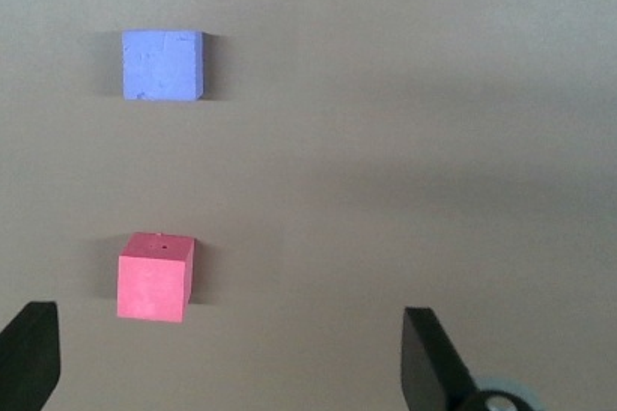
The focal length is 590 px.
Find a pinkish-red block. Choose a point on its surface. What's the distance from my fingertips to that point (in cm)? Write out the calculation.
Where the fingertips would meet: at (231, 340), depth ~ 16.4 cm
Pinkish-red block: at (154, 285), depth ~ 52.3 cm
Ahead = object depth - fingertip depth = 52.3 - 16.4 = 35.9 cm
Right of the fingertips ~ -9.2 cm
Down from the fingertips ~ 8.7 cm
Straight-line distance = sqrt(ahead**2 + right**2 + down**2) = sqrt(35.9**2 + (-9.2)**2 + 8.7**2) = 38.1 cm
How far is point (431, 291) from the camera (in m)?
0.584
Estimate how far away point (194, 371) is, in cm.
59.9
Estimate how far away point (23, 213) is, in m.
0.575
